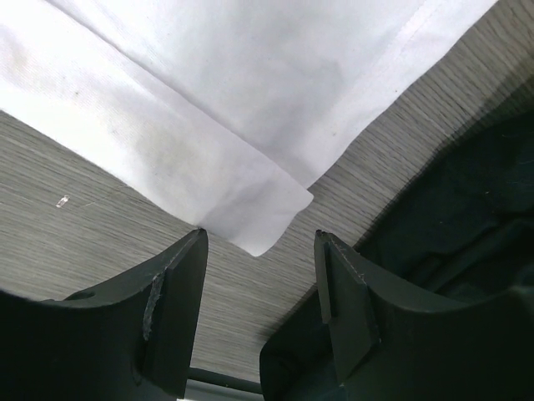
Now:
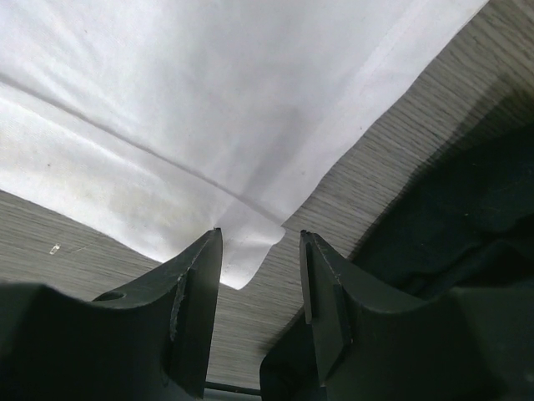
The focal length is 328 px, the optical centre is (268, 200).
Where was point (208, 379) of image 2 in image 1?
[202, 367]
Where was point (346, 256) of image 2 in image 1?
[362, 237]
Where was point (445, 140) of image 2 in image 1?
[471, 116]
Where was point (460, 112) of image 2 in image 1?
[489, 87]
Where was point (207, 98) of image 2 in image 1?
[247, 44]
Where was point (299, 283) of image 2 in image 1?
[311, 263]
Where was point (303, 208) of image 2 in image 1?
[326, 176]
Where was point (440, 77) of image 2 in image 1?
[474, 47]
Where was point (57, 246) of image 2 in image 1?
[66, 199]
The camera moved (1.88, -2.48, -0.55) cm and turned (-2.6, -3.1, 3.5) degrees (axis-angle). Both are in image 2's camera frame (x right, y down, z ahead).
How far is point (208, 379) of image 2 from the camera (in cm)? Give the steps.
Same point in image 1: (202, 367)
Lens distortion: small
Corrected for the turn = (202, 367) rotated by (2.6, 3.1, -3.5) degrees = (231, 350)
Parallax in y = 350 - 379 = -29 px
Pixels from centre = 350 - 200 = 150 px
Depth = (focal length × move down - pixels from centre × move ahead) / parallax = (328 × (-2.48) - 150 × (-0.55)) / (-29) = (-813.44 - (-82.5)) / (-29) = -730.94 / (-29) = 25.2 cm
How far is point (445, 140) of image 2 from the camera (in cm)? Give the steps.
Same point in image 1: (471, 116)
Lens distortion: small
Corrected for the turn = (471, 116) rotated by (2.6, 3.1, -3.5) degrees = (493, 83)
Parallax in y = 83 - 140 = -57 px
Pixels from centre = 83 - 200 = -117 px
Depth = (focal length × move down - pixels from centre × move ahead) / parallax = (328 × (-2.48) - (-117) × (-0.55)) / (-57) = (-813.44 - 64.35) / (-57) = -877.79 / (-57) = 15.4 cm
